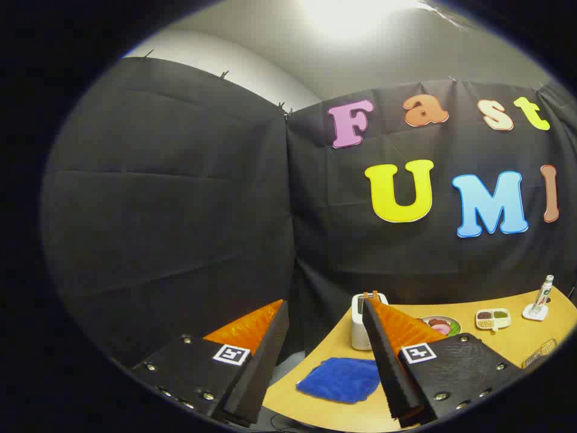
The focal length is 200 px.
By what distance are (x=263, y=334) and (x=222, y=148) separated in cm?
104.0

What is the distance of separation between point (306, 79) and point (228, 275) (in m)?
3.07

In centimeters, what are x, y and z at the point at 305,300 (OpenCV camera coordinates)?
(9.2, 63.1, 118.7)

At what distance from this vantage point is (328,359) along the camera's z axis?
0.38m

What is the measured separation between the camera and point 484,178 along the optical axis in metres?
0.53

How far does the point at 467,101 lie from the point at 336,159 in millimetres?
886

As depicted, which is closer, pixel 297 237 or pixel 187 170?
pixel 187 170

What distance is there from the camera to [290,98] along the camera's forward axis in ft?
6.76

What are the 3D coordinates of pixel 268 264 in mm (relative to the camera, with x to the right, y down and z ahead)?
(-124, 316, 1106)

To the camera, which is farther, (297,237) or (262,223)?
(297,237)

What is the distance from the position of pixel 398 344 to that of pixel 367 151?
1.05 meters

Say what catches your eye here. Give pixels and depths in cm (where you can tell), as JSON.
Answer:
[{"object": "little bottle", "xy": [541, 296]}, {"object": "plate", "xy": [444, 325], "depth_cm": 43.1}, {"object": "table", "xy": [329, 412]}, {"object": "white toaster", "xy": [359, 325]}, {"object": "blue cloth", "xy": [340, 379]}, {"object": "small divided dish", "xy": [493, 318]}]

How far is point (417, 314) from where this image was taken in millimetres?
616

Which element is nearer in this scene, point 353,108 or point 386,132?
point 386,132

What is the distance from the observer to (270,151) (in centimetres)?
119.4

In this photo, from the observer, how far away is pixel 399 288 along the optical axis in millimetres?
792

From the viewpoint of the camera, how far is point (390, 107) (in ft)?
2.73

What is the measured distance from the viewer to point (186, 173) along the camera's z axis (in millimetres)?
808
